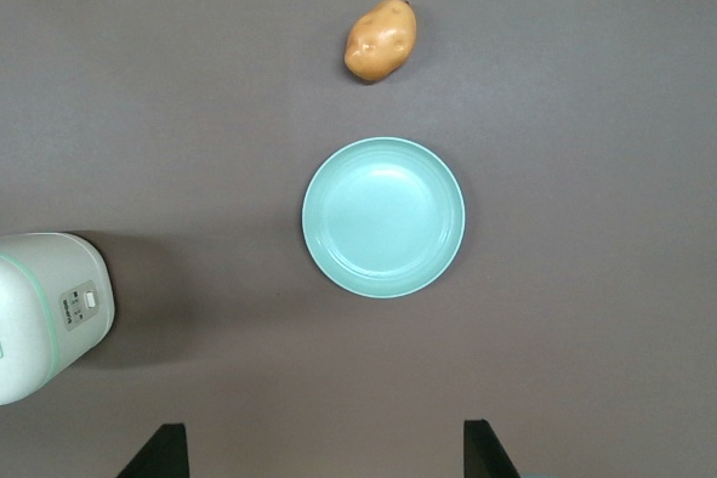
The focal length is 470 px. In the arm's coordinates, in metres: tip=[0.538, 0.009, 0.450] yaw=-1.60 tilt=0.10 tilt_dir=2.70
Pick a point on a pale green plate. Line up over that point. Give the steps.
Pale green plate: pixel (381, 215)
Spot straight below the gripper: (367, 219)
Gap right in the picture ≈ 0.018 m
Gap up in the picture ≈ 0.006 m
Picture right, in the arm's axes = (cos(yaw), sin(yaw)) = (cos(-1.60), sin(-1.60)) = (-0.029, -1.000)
Picture up, in the arm's axes = (-sin(yaw), cos(yaw)) = (1.000, -0.029)
Move = gap right × picture right + gap up × picture up = 0.018 × (-0.029, -1.000) + 0.006 × (1.000, -0.029) = (0.005, -0.018) m
Target = tip + move = (0.538, 0.009) + (0.005, -0.018) = (0.543, -0.009) m
Distance to move = √(0.005² + (-0.018)²) = 0.019 m
Lined up before moving (within 0.02 m)? 0.019 < 0.02, so yes
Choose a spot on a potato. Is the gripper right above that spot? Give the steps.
Potato: pixel (381, 40)
Spot straight below the gripper: (367, 219)
Gap right in the picture ≈ 0.021 m
Gap up in the picture ≈ 0.201 m
Picture right, in the arm's axes = (cos(yaw), sin(yaw)) = (cos(-1.60), sin(-1.60)) = (-0.029, -1.000)
Picture up, in the arm's axes = (-sin(yaw), cos(yaw)) = (1.000, -0.029)
Move = gap right × picture right + gap up × picture up = 0.021 × (-0.029, -1.000) + 0.201 × (1.000, -0.029) = (0.200, -0.027) m
Target = tip + move = (0.538, 0.009) + (0.200, -0.027) = (0.738, -0.018) m
Distance to move = √(0.200² + (-0.027)²) = 0.202 m
Lined up (within 0.02 m)? 0.202 ≥ 0.02, so no
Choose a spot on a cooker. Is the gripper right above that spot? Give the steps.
Cooker: pixel (27, 316)
Spot straight below the gripper: (367, 219)
Gap right in the picture ≈ -0.331 m
Gap up in the picture ≈ -0.064 m
Picture right, in the arm's axes = (cos(yaw), sin(yaw)) = (cos(-1.60), sin(-1.60)) = (-0.029, -1.000)
Picture up, in the arm's axes = (-sin(yaw), cos(yaw)) = (1.000, -0.029)
Move = gap right × picture right + gap up × picture up = -0.331 × (-0.029, -1.000) + (-0.064) × (1.000, -0.029) = (-0.054, 0.333) m
Target = tip + move = (0.538, 0.009) + (-0.054, 0.333) = (0.484, 0.342) m
Distance to move = √((-0.054)² + 0.333²) = 0.337 m
Lined up (within 0.02 m)? 0.337 ≥ 0.02, so no
